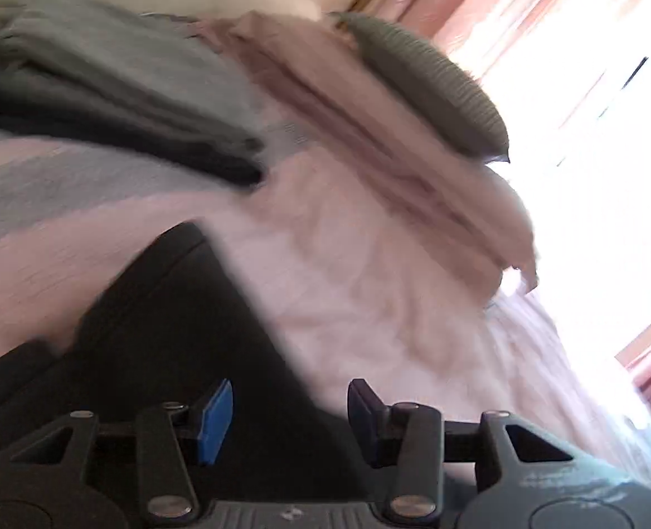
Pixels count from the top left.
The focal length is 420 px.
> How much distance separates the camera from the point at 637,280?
Looks like 208.8 cm.
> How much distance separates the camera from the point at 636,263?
Looks like 220.1 cm.
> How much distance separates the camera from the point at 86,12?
Looks like 35.6 cm.
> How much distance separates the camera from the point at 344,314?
Looks like 40.4 cm.
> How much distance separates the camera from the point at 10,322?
Looks like 16.1 cm.
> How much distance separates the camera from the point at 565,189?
Looks like 235.7 cm.
